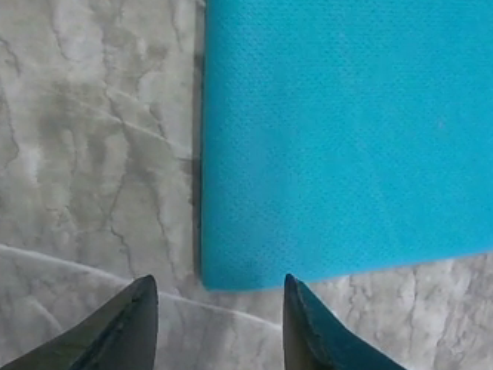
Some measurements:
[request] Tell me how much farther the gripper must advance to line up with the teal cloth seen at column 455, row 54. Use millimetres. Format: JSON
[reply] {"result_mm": 63}
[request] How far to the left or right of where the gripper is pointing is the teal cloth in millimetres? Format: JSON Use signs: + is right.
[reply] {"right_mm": 67}
